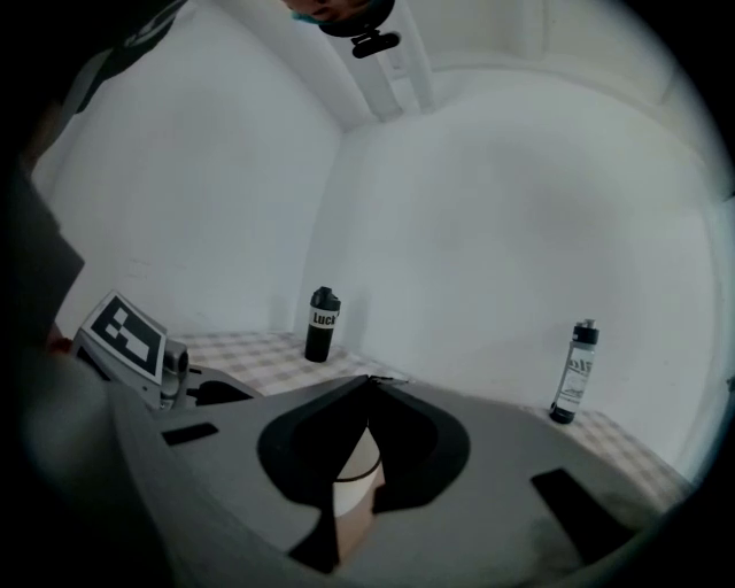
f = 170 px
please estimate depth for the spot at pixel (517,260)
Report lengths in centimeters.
Approx. 40.2 cm

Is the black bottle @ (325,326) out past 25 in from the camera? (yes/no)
No

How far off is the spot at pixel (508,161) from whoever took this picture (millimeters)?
Approx. 421 mm

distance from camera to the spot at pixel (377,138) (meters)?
Approx. 0.695 m

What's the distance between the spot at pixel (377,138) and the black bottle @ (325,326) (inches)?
Approx. 35.7 in

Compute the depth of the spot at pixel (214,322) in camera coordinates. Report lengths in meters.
Approx. 0.473 m

